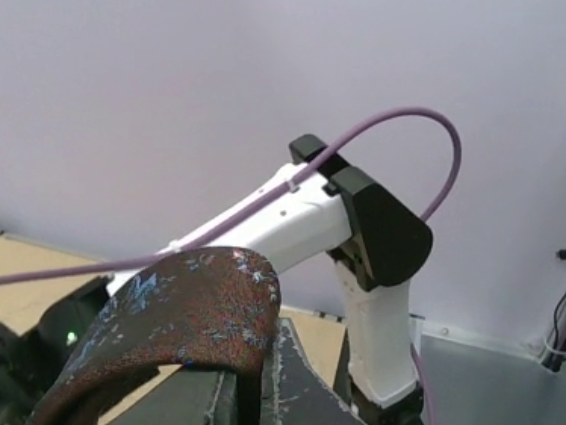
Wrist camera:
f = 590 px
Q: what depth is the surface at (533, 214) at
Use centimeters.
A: ~84.6 centimeters.
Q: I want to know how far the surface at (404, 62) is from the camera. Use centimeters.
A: ~78.7 centimeters.
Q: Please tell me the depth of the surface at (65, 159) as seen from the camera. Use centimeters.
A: ~100.5 centimeters.
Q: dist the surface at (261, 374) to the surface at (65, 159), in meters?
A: ~0.978 meters.
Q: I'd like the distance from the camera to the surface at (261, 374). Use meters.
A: ~0.105 meters.
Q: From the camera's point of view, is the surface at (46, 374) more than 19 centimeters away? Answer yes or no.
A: Yes.
